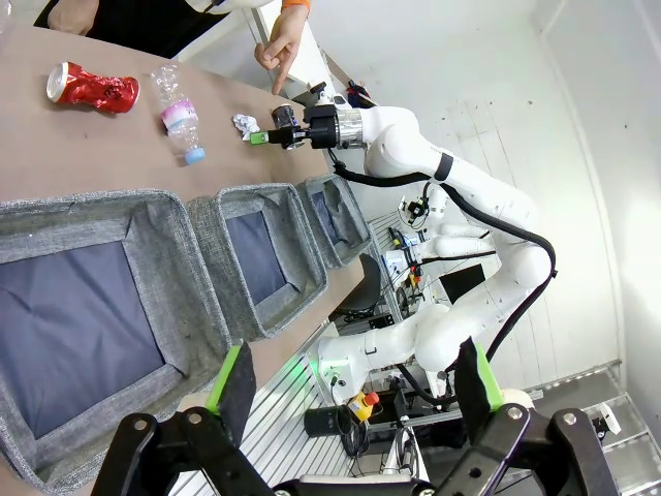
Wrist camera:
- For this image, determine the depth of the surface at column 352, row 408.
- 108 centimetres
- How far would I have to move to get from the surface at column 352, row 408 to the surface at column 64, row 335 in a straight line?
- 93 centimetres
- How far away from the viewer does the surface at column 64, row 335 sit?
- 30 centimetres
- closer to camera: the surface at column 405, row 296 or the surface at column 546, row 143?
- the surface at column 405, row 296
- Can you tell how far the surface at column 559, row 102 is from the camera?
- 310 centimetres
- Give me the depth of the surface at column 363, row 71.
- 364 centimetres
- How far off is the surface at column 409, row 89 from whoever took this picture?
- 353 centimetres
